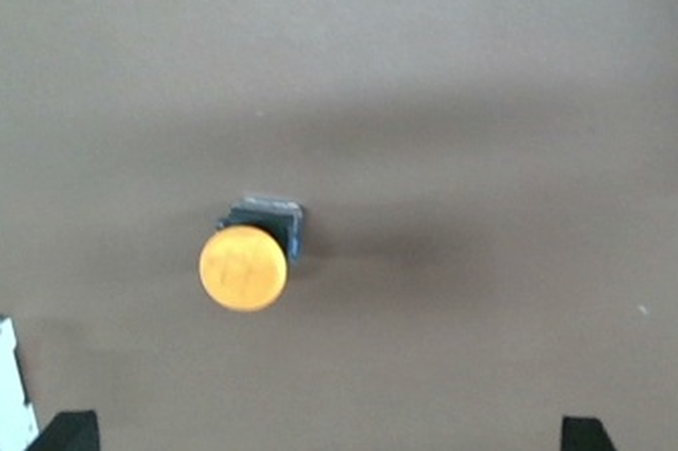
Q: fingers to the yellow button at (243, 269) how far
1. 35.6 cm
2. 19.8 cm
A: 2. 19.8 cm
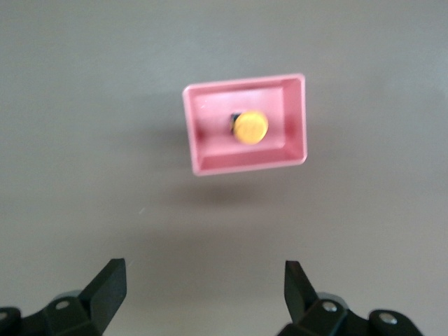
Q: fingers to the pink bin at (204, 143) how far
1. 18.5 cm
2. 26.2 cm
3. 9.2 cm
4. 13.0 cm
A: 2. 26.2 cm
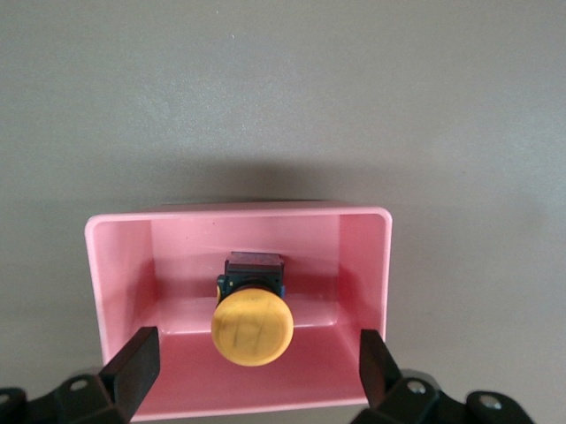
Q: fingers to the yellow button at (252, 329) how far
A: 0.7 cm
